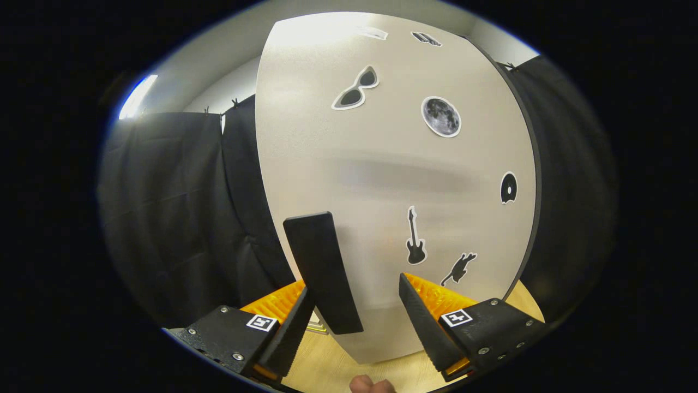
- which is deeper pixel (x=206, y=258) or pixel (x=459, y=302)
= pixel (x=206, y=258)
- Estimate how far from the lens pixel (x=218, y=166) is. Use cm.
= 81.7
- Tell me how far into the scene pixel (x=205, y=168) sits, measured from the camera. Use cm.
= 74.5
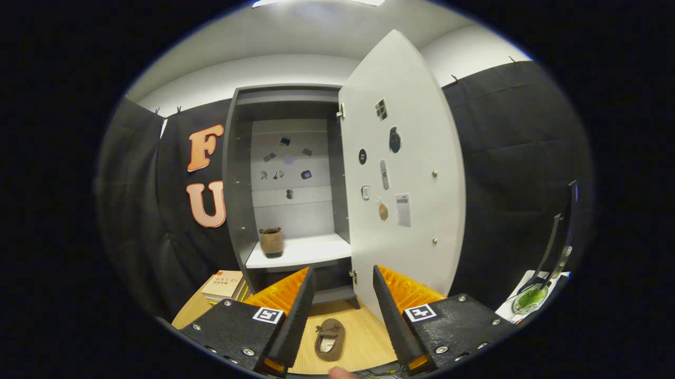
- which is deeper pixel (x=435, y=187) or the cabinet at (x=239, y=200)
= cabinet at (x=239, y=200)
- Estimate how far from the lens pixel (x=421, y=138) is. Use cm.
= 21.3
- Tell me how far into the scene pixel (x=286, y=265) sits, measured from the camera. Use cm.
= 43.7
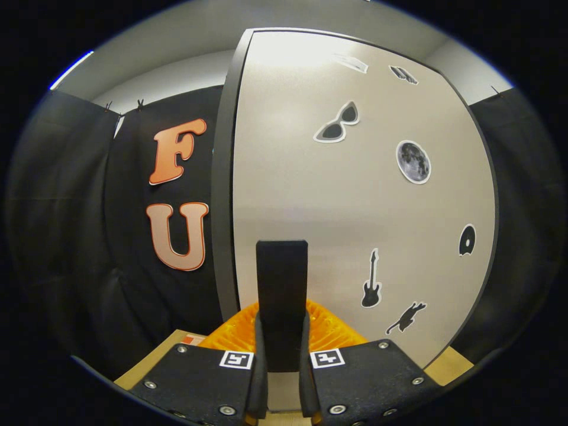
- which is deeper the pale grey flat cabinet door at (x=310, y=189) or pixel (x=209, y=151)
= pixel (x=209, y=151)
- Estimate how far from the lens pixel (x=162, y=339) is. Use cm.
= 57.9
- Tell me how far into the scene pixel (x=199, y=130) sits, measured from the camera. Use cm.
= 65.8
